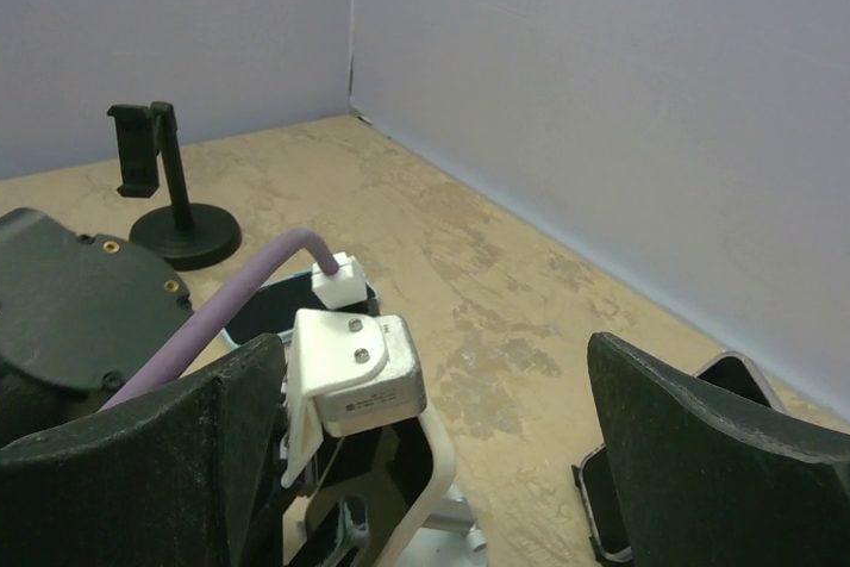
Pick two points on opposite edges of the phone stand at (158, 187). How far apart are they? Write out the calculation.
True size ~ 17.6 cm
Endpoints: (114, 106), (203, 267)
Apparent size = sqrt((203 - 114)**2 + (267 - 106)**2) = 184 px
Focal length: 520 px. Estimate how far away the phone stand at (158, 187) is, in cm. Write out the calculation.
Distance = focal length * true size / apparent size = 520 * 17.6 / 184 = 49.7 cm
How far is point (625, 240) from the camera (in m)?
0.632
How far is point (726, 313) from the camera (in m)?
0.573
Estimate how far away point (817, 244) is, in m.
0.488
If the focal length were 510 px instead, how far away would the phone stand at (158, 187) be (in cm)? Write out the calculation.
Distance = focal length * true size / apparent size = 510 * 17.6 / 184 = 48.8 cm
